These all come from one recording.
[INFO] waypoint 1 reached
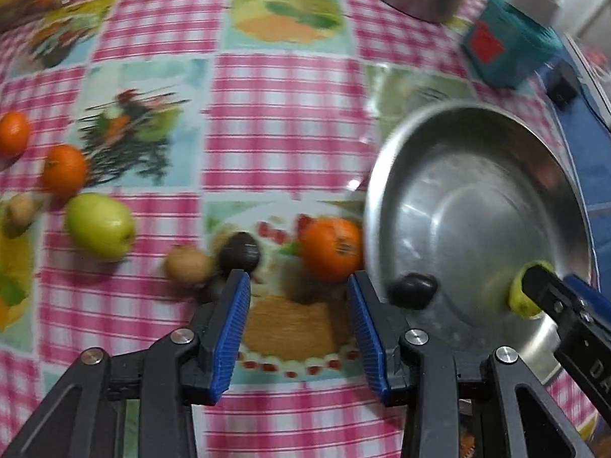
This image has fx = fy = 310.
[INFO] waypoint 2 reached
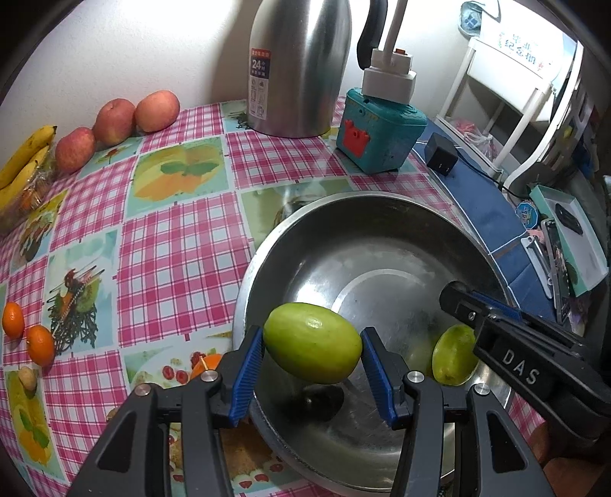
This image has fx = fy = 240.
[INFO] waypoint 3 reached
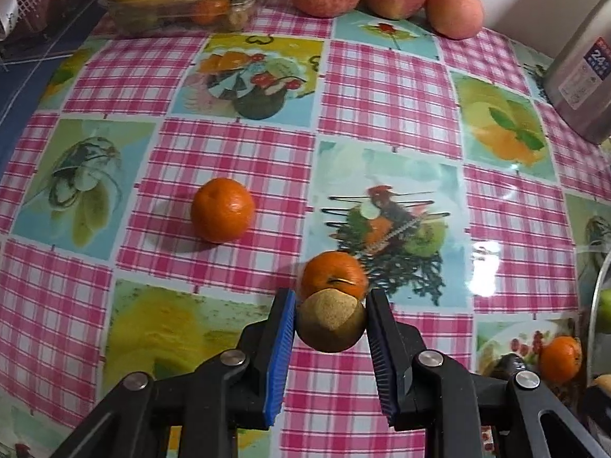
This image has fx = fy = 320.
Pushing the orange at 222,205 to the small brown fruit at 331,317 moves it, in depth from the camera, closer
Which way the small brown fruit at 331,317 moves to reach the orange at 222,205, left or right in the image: left.
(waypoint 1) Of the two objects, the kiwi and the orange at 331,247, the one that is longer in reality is the orange.
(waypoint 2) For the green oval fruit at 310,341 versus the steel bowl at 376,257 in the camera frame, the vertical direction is down.
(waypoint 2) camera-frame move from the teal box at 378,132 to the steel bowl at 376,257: 0.5 in left, 5.1 in down and 0.2 in back
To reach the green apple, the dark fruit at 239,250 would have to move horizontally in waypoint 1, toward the left.
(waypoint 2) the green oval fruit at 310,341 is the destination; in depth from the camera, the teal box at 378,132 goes closer
